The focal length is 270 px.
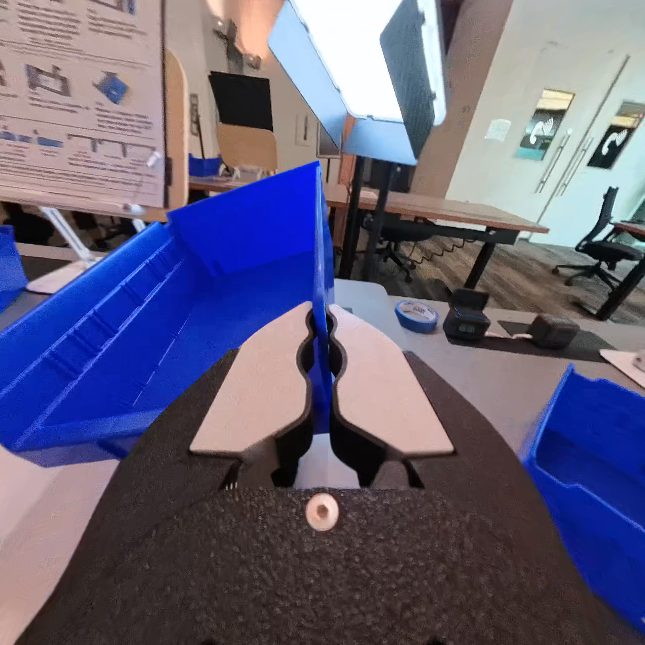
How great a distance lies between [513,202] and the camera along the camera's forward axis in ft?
14.161

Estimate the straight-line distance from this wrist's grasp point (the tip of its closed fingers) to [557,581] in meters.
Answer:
0.118

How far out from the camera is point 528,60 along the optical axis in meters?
3.423

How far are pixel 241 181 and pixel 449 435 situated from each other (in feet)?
6.372

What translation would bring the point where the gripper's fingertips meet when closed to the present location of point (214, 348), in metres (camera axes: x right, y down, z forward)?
(-0.100, 0.032, 0.106)

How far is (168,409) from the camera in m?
0.074

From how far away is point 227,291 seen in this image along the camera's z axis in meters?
0.334

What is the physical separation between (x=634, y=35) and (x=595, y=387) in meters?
5.731

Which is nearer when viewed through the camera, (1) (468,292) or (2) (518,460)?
(2) (518,460)

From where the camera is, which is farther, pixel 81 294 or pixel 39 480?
pixel 39 480

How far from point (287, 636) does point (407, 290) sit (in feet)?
8.361

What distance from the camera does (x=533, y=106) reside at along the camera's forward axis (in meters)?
3.674

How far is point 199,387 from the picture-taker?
8.0cm

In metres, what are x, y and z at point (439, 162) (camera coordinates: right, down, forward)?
(1.884, -2.570, 4.354)

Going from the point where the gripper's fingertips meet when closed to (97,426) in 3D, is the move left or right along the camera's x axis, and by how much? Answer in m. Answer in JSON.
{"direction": "left", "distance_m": 0.117}

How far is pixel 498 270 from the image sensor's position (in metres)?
3.239

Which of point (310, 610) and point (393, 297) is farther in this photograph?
point (393, 297)

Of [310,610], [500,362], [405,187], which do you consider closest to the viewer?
[310,610]

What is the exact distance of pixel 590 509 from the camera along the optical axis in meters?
0.216

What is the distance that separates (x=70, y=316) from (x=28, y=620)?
19.5 cm

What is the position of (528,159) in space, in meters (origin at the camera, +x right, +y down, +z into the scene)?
(3.044, -2.408, 4.003)

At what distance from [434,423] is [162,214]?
0.496m

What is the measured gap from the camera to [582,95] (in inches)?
141.66

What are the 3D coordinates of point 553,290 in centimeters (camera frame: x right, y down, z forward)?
(243.5, -33.8, 285.3)

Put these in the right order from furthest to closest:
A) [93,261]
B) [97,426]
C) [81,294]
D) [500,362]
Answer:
1. [93,261]
2. [500,362]
3. [81,294]
4. [97,426]

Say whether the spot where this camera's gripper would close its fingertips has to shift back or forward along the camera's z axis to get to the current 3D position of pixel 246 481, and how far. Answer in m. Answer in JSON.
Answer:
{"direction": "back", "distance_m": 0.087}

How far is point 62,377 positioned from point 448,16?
6.491 meters
